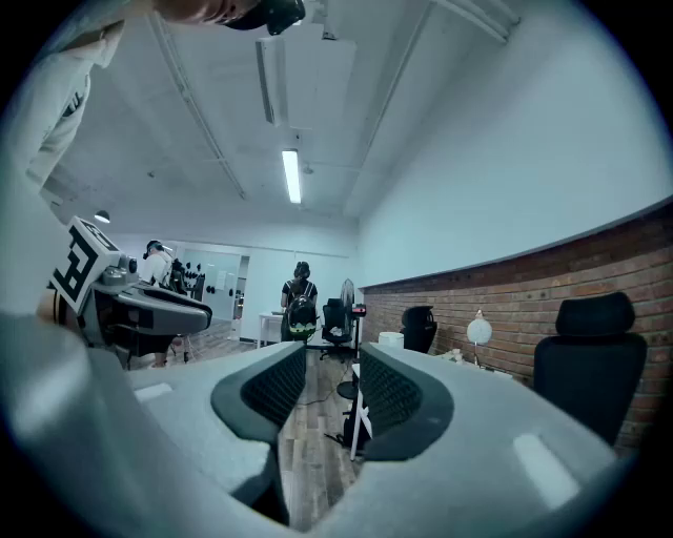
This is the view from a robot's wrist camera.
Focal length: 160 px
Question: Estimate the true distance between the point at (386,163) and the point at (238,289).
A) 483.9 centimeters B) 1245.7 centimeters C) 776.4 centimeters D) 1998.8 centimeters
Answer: A) 483.9 centimeters

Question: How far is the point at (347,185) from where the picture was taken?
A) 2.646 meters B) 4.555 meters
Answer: A) 2.646 meters

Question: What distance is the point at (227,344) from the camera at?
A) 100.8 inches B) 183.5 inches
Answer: A) 100.8 inches

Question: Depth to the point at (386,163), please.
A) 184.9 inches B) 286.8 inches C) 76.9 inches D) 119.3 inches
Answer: C) 76.9 inches

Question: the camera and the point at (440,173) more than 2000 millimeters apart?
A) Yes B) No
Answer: B) No

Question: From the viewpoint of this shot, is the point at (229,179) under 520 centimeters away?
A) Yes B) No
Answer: A) Yes

